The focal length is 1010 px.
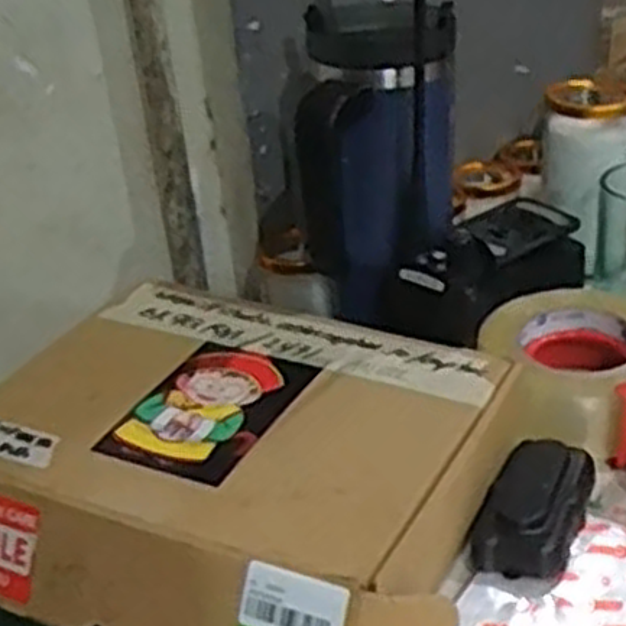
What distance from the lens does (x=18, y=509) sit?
51.0 cm

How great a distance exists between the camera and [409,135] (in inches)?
23.83

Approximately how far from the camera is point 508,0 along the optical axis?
81.7 cm

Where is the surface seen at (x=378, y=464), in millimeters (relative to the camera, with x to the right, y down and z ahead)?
(32, 76, 502)

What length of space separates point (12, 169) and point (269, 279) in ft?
0.62

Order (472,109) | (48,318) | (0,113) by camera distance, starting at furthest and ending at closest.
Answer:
(472,109) → (48,318) → (0,113)

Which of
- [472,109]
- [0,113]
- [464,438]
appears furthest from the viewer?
[472,109]

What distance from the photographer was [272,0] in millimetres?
686

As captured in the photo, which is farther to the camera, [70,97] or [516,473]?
[70,97]

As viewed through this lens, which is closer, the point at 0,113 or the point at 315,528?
the point at 315,528

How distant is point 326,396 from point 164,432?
0.09 m

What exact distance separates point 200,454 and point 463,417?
0.14 metres

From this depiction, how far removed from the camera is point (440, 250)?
609 mm

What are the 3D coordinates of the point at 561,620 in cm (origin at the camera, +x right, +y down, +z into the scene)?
(12.5, 15.4, 49.6)

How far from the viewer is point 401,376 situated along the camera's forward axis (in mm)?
575

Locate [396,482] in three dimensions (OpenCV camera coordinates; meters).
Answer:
(0.041, 0.083, 0.491)

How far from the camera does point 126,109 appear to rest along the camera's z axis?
2.288ft

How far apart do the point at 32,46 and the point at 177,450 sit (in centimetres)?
28.8

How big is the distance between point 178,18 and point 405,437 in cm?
34.1

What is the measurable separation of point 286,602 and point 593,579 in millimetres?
174

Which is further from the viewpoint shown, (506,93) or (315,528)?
(506,93)

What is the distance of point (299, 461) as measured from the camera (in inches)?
20.07

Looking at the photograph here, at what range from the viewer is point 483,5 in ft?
2.64
